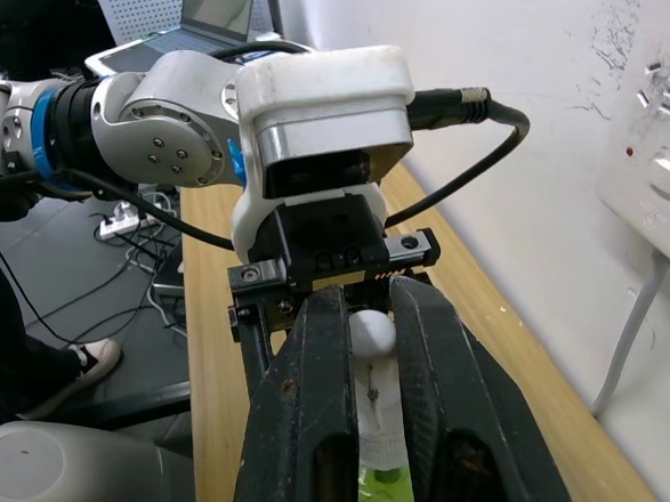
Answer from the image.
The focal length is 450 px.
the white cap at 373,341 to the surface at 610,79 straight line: 10 in
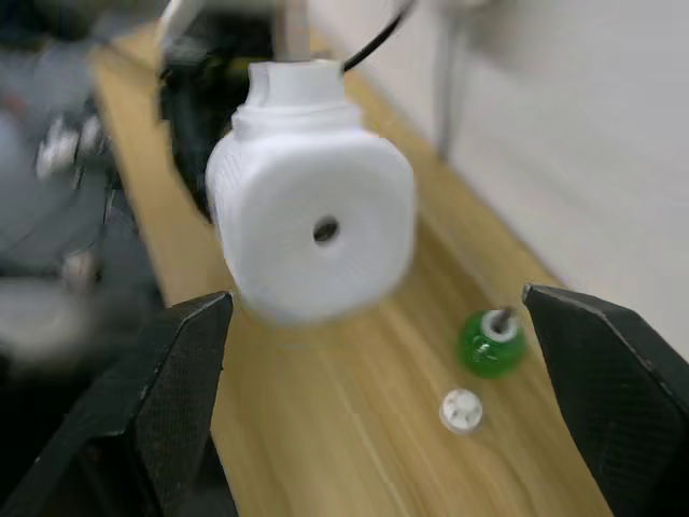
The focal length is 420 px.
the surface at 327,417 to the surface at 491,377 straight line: 5 in
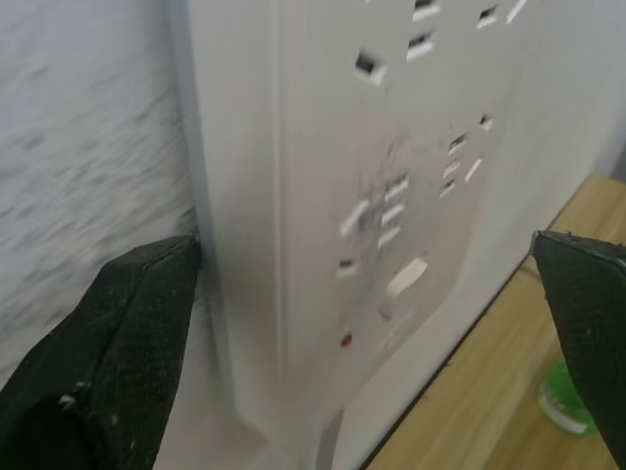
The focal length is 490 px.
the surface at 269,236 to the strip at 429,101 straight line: 2 in
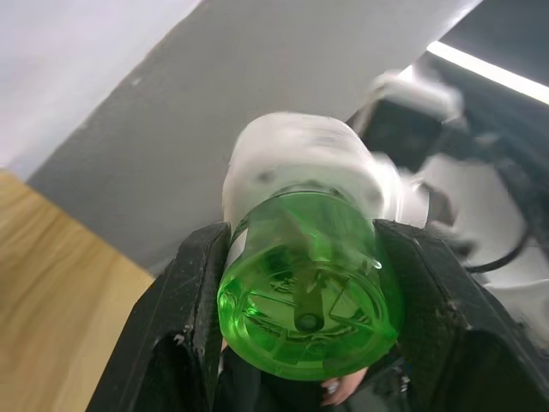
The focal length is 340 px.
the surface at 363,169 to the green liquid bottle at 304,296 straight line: 2 in
